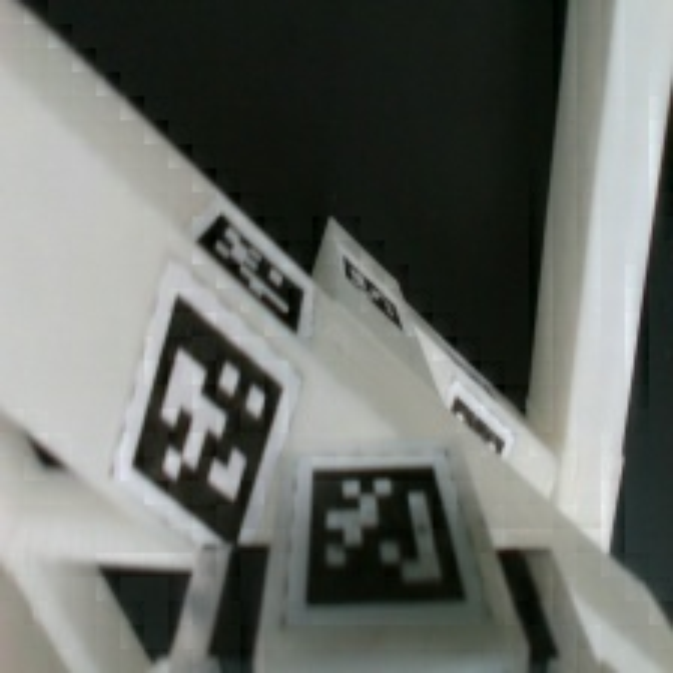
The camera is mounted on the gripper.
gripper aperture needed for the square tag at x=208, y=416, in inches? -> 1.0 inches
